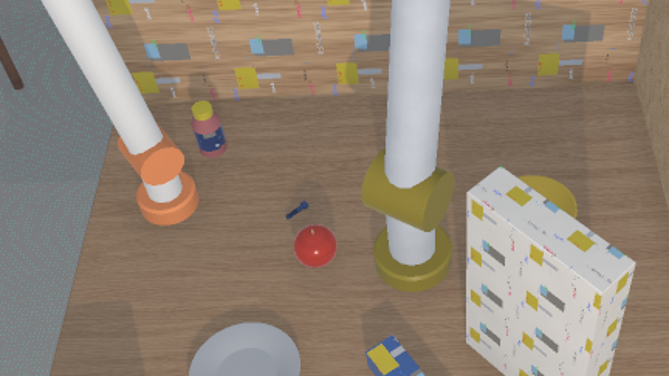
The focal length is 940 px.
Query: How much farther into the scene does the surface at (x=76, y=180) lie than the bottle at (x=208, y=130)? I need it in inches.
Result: 40.8 inches.
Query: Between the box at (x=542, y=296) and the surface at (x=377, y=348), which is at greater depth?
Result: The surface at (x=377, y=348).
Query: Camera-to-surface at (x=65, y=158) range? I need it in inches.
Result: 100.7 inches.
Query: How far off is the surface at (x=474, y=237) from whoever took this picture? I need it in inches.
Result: 41.4 inches.
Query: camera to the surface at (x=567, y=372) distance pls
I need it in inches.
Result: 41.6 inches.
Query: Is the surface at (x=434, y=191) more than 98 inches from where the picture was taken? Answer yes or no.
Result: No.
